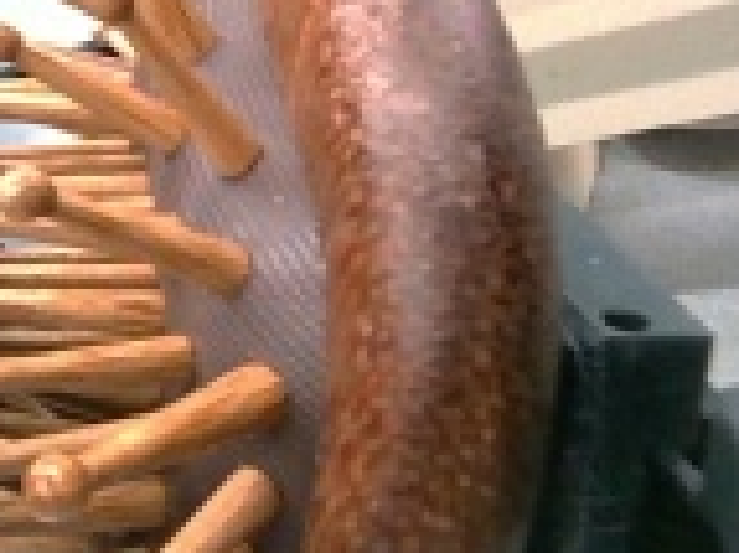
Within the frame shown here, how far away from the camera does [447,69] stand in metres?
0.07

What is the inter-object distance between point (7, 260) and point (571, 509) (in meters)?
0.05

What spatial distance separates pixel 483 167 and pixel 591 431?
0.03m

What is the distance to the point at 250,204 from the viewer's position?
3.48 inches

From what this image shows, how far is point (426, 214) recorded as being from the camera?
0.237 feet

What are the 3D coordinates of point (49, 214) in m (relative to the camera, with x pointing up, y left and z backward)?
(0.005, 0.026, -0.088)

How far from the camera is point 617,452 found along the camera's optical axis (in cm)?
9.4

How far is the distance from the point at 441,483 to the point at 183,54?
0.141 feet

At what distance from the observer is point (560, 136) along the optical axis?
146.1 centimetres

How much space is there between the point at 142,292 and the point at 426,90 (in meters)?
0.03

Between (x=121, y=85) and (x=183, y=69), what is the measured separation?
0.02 m

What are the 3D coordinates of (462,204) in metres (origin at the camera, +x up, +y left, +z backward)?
(0.005, -0.005, -0.073)

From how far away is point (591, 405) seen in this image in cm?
9.2

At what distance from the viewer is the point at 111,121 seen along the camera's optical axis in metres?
0.10

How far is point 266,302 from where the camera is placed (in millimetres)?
85

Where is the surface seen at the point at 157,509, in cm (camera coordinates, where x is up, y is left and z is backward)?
(-1.8, 1.7, -8.9)

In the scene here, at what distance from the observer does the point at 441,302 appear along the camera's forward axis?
7.2 centimetres
